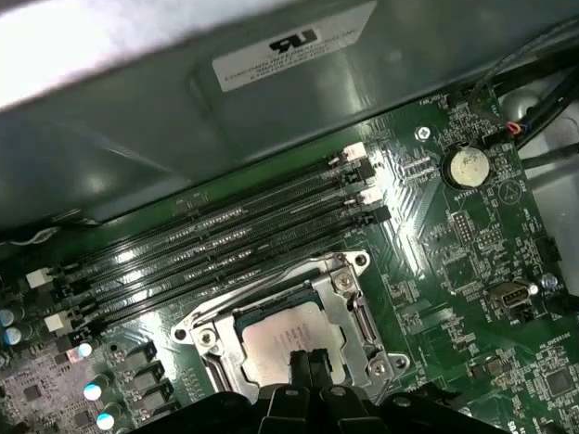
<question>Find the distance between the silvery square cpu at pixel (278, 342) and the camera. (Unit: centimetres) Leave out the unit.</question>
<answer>17.2</answer>
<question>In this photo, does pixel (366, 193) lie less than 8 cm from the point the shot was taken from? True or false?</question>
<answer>False.</answer>
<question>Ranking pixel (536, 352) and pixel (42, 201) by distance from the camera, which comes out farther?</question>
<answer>pixel (536, 352)</answer>
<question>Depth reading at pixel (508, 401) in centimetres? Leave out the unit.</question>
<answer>18.9</answer>
